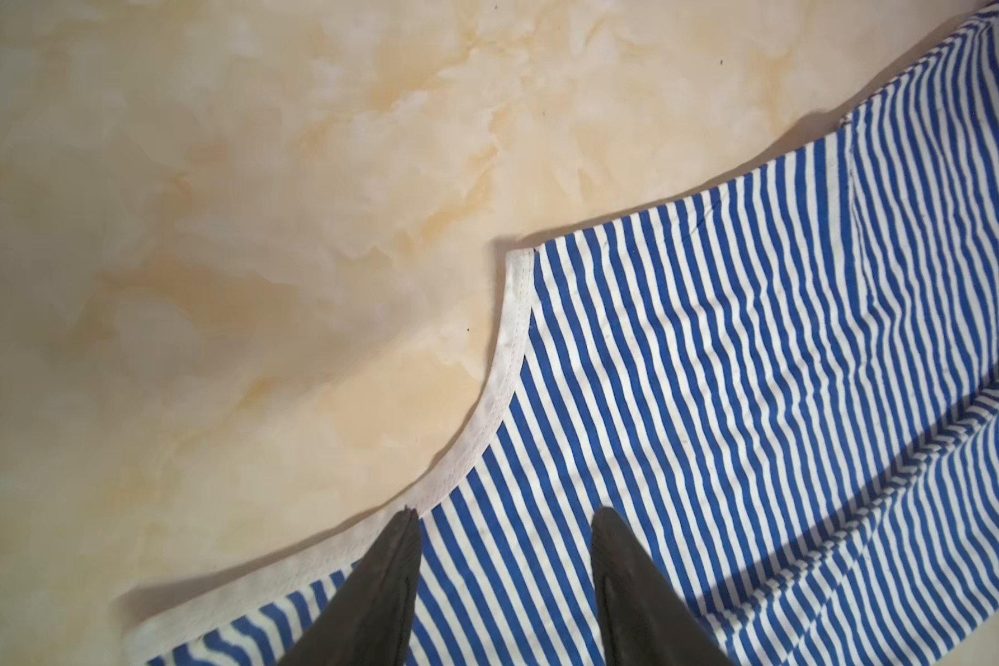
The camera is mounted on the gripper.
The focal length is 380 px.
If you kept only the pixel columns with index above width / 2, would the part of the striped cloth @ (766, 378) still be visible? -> yes
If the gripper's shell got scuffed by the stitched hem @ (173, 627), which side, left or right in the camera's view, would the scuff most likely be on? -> left
